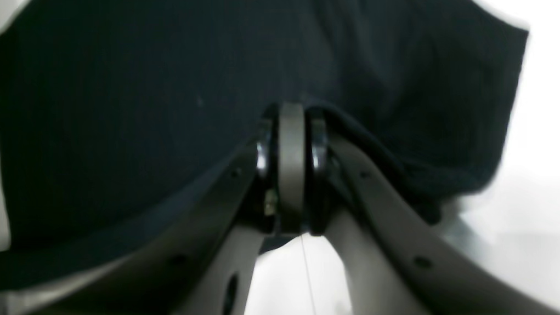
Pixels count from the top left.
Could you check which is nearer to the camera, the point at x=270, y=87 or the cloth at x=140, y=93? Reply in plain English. Going with the point at x=270, y=87.
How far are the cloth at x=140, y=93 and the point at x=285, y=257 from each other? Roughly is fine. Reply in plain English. About 238 mm.
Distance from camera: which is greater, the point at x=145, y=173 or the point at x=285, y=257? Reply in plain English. The point at x=145, y=173 is further away.
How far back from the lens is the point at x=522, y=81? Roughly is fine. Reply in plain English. About 151 mm from the camera.
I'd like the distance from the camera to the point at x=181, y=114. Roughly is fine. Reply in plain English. Roughly 306 mm from the viewpoint.
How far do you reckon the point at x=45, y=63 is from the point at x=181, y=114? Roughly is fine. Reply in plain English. approx 297 mm
